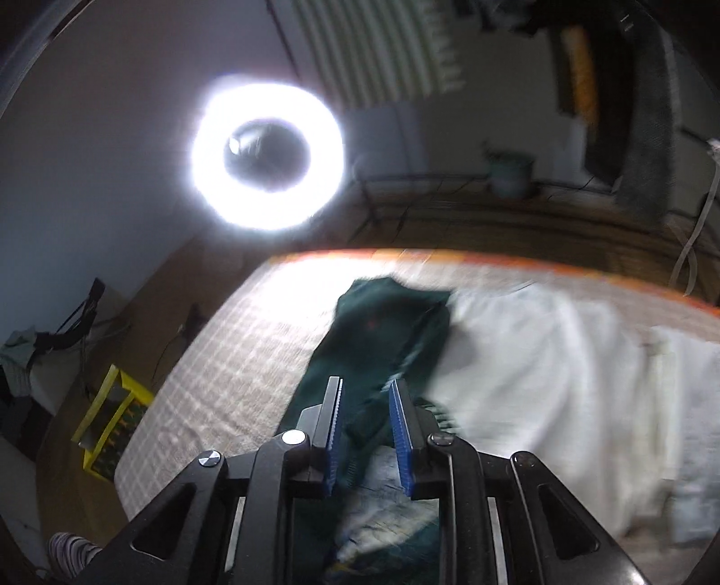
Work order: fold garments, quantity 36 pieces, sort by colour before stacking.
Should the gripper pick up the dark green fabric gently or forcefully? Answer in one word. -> Gently
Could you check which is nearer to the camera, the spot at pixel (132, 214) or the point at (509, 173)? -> the point at (509, 173)
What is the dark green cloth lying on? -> The dark green cloth is lying on a pale checked cover with an orange edge.
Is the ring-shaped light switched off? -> No, it's on.
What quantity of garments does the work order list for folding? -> 36 pieces
